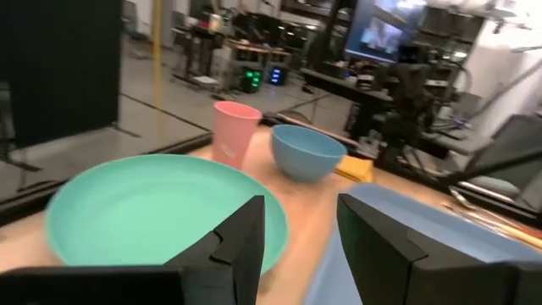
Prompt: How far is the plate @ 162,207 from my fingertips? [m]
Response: 0.291

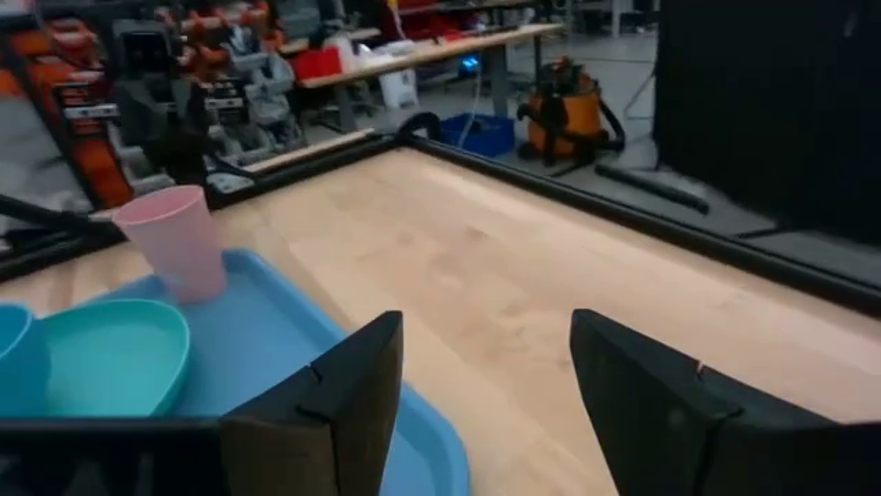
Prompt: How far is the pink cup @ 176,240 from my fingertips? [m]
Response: 0.417

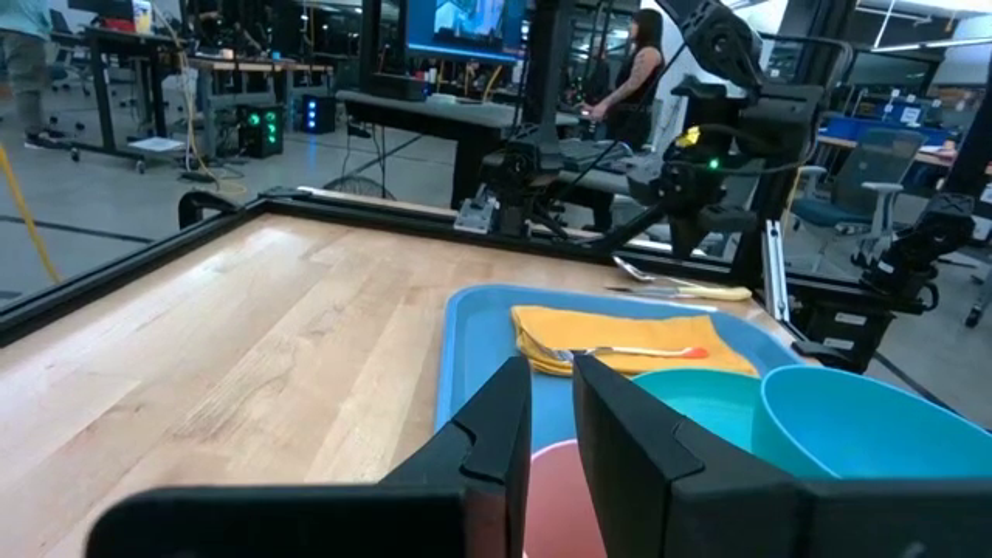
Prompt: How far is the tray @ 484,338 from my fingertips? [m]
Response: 0.381

